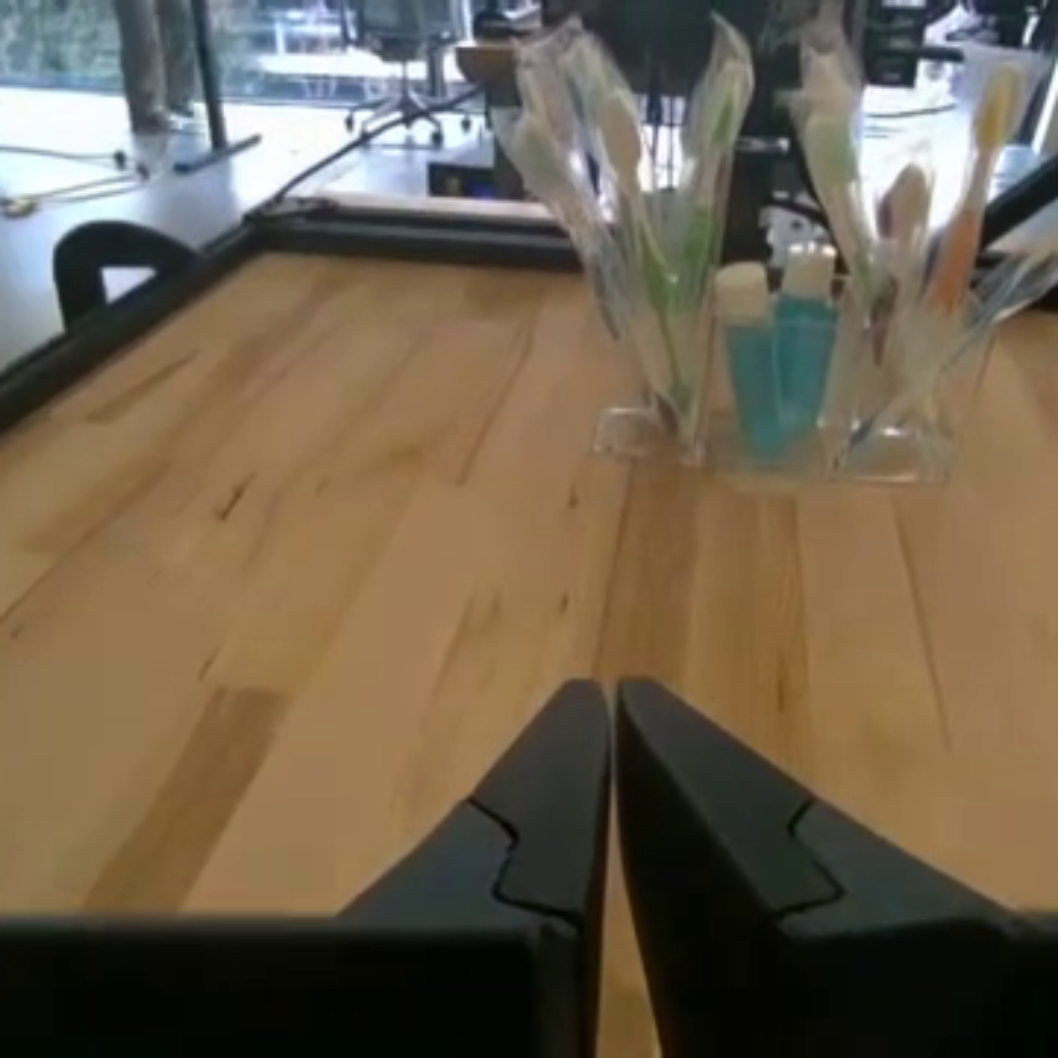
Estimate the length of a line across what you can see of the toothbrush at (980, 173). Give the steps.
True size ≈ 10.2 cm
Opposite edges: (943, 315), (1009, 65)
Size in pixels = √((1009 - 943)² + (315 - 65)²) = 259 px
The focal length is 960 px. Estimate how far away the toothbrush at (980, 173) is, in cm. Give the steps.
Distance from the camera = focal length · true size / size in pixels = 960 · 10.2 / 259 = 37.8 cm
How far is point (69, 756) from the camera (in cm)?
30.6
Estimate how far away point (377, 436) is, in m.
0.49
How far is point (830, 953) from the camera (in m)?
0.05
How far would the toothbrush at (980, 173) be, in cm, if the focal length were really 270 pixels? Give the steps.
Distance from the camera = focal length · true size / size in pixels = 270 · 10.2 / 259 = 10.6 cm
